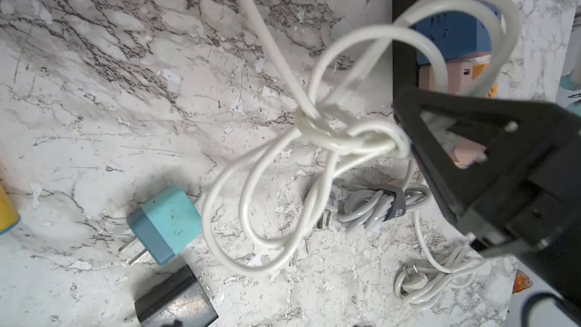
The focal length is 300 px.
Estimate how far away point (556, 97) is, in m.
0.643
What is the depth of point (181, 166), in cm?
25.5
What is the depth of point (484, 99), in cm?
15.6
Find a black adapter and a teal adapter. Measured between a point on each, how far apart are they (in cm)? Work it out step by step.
Black adapter: pixel (177, 310), depth ≈ 23.8 cm
Teal adapter: pixel (166, 223), depth ≈ 22.7 cm
Gap across the image ≈ 6.7 cm
Depth gap = 23.8 - 22.7 = 1.1 cm
Distance = √(gap across the image² + depth gap²) = √(6.7² + 1.1²) = 6.8 cm
